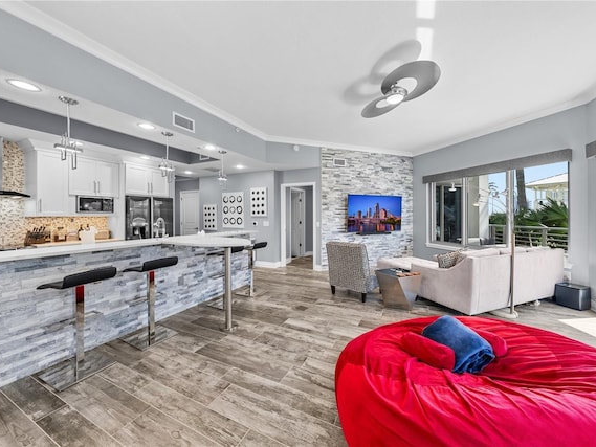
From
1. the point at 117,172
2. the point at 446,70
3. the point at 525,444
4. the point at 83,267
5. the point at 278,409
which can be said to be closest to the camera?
the point at 525,444

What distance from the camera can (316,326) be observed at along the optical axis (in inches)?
112

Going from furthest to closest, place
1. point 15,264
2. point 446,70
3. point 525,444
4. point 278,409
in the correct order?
point 446,70 > point 15,264 > point 278,409 > point 525,444

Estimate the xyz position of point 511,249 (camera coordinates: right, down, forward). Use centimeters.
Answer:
(272, 33, 310)

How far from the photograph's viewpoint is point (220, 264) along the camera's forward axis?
3866 mm

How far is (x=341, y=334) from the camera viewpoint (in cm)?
266

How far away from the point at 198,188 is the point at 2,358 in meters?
5.76

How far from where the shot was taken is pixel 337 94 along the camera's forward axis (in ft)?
11.2

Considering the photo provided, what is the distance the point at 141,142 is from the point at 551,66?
236 inches

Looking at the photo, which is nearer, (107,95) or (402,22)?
(402,22)

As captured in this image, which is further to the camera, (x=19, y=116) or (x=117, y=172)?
(x=117, y=172)

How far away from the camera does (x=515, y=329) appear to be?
1938mm

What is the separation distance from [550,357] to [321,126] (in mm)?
4256

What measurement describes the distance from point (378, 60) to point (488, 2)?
95 cm

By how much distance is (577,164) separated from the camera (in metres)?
3.48

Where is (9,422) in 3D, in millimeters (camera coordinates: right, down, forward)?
(-1781, 1233, 1587)

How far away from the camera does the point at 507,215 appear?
440cm

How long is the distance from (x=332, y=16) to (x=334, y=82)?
1.02 m

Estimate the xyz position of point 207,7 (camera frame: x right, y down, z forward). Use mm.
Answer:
(-716, -1721, 2007)

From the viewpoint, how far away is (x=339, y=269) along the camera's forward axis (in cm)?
383

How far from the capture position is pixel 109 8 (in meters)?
2.01

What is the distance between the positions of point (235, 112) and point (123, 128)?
156 centimetres

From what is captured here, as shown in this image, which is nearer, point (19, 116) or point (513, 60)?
point (513, 60)
